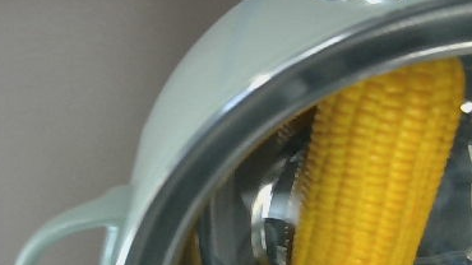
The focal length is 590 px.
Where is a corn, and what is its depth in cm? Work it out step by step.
Location: (384, 131)
Opposite edges: (300, 217), (416, 249)
Apparent size = √((416 - 300)² + (249 - 217)²) = 120 px
Actual size ≈ 4.5 cm
Distance from the camera = focal length · actual size / apparent size = 590 · 4.5 / 120 = 22.1 cm
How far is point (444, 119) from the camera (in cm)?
20.6
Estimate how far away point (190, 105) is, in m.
0.187
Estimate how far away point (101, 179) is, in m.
0.322
